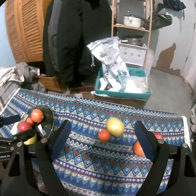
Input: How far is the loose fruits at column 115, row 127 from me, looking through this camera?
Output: It's 31.6 cm away.
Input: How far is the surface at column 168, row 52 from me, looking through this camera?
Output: It's 107.2 cm away.
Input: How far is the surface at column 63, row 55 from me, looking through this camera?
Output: It's 52.2 cm away.
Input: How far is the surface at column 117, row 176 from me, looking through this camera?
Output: It's 23.4 cm away.
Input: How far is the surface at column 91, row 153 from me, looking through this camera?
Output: It's 30.5 cm away.
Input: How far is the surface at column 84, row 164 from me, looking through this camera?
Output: It's 27.2 cm away.
